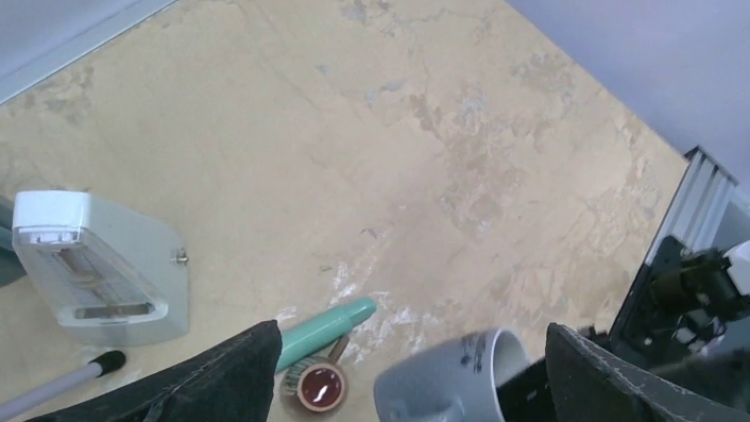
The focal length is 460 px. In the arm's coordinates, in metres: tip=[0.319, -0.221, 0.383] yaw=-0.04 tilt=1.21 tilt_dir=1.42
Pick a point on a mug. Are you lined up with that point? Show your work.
Mug: at (435, 391)
Where the gripper would land if lowered vertically: (334, 388)
Offset right in the image ≈ 0.040 m
Offset up in the image ≈ -0.011 m
Image right, in the arm's axes = (cos(yaw), sin(yaw)) = (cos(-0.04), sin(-0.04)) = (0.999, -0.040)
Image up, in the arm's axes = (-sin(yaw), cos(yaw)) = (0.040, 0.999)
Move = offset right × image right + offset up × image up = 0.040 × (0.999, -0.040) + (-0.011) × (0.040, 0.999) = (0.040, -0.013) m
Target = tip + move = (0.319, -0.221) + (0.040, -0.013) = (0.359, -0.234) m
Length of the move = √(0.040² + (-0.013)²) = 0.042 m
Lined up (within 0.02 m)? 0.042 ≥ 0.02, so no
